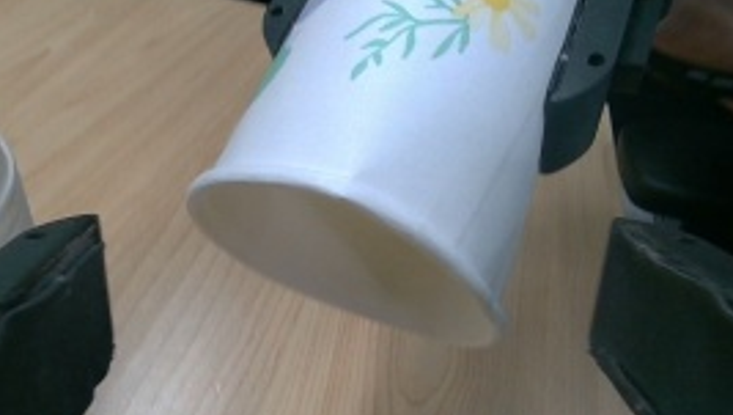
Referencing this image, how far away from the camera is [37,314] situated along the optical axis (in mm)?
76

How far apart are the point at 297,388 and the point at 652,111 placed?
306 millimetres

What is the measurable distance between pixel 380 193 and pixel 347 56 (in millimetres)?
25

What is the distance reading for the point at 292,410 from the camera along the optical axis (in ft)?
0.725

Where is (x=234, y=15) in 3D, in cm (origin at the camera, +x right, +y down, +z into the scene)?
(-10.6, -15.2, 48.0)

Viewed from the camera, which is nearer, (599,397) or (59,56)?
(599,397)

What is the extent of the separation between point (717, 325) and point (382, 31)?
6.3 centimetres

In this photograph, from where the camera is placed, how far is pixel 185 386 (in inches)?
8.63

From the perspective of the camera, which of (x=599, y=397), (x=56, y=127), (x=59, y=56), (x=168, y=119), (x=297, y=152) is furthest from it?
(x=59, y=56)

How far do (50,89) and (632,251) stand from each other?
1.186 ft

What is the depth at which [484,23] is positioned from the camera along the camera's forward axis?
102mm

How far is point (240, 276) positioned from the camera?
269 millimetres

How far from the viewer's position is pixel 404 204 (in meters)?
0.086

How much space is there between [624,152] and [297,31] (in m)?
0.329

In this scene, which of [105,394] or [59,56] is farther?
[59,56]

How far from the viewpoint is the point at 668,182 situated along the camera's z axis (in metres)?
0.354

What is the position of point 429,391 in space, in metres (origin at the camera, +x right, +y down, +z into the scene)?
(0.025, 0.075, 0.240)

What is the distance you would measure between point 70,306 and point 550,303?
9.85 inches

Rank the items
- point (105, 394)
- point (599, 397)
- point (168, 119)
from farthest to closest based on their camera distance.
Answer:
point (168, 119)
point (599, 397)
point (105, 394)

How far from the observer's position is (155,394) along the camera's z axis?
21.4cm

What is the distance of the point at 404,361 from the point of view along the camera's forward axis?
0.249 m

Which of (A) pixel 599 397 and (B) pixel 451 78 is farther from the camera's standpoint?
(A) pixel 599 397

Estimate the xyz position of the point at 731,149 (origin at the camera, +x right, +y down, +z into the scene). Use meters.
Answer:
(0.216, -0.033, 0.377)
